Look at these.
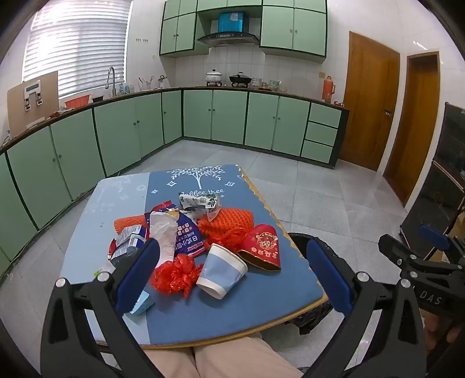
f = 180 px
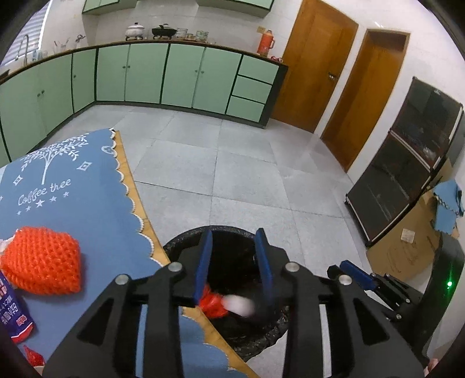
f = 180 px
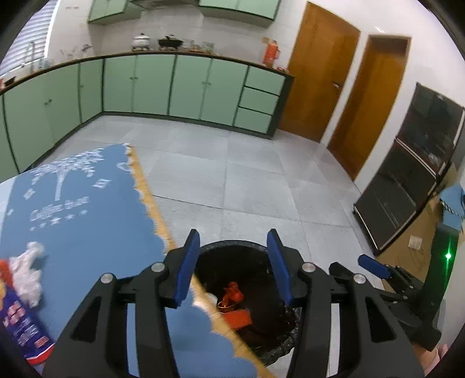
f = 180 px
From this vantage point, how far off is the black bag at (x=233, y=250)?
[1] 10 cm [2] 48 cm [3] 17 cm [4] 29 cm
2
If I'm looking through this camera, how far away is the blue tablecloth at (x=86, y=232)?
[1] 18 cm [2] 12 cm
1
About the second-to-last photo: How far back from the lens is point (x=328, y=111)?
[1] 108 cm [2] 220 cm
2
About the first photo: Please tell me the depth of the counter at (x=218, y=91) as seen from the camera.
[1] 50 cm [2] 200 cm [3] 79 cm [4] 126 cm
2
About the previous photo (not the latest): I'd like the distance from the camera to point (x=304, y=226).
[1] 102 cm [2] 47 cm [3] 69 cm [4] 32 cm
1
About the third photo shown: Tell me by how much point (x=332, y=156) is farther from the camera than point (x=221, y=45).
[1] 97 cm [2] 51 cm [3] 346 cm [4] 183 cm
2
